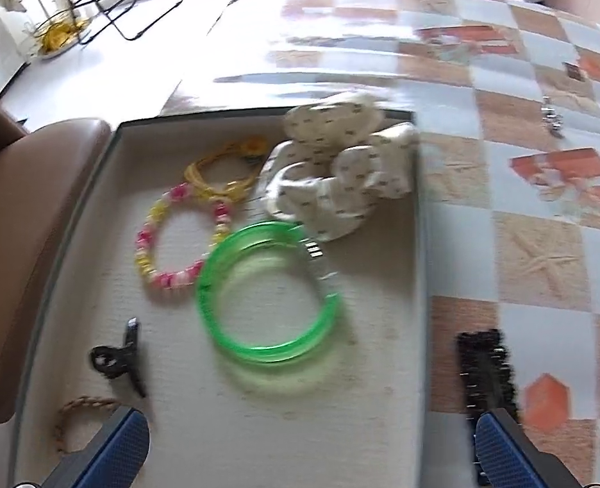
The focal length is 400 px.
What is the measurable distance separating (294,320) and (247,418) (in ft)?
0.187

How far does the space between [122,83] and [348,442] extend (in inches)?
63.44

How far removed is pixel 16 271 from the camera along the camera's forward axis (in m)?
0.418

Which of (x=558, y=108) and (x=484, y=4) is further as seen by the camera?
(x=484, y=4)

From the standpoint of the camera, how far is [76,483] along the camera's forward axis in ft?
0.210

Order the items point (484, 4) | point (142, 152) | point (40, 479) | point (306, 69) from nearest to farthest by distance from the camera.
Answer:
point (40, 479) → point (142, 152) → point (306, 69) → point (484, 4)

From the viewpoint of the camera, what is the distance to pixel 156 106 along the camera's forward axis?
1.262m

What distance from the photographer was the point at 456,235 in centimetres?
22.8

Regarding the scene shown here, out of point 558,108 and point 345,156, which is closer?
point 345,156

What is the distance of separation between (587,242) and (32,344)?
0.354m

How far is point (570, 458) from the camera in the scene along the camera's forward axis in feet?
0.496

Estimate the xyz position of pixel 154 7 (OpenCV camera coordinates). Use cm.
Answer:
(-77.7, -129.6, 175.3)

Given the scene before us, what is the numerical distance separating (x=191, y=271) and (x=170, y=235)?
39 mm

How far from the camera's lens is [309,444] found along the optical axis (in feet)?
0.574

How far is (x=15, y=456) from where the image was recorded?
154 mm

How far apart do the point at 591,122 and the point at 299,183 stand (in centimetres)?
27.2

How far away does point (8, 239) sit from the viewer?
1.466 feet

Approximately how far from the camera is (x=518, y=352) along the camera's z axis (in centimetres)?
18.7

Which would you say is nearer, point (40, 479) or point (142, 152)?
point (40, 479)

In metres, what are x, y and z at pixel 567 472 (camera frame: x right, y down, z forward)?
(0.061, 0.050, 0.063)

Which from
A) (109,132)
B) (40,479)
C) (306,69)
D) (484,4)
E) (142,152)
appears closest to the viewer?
(40,479)

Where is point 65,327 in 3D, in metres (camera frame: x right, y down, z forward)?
(-0.146, 0.047, 0.211)

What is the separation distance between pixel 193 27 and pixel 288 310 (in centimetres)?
172.9
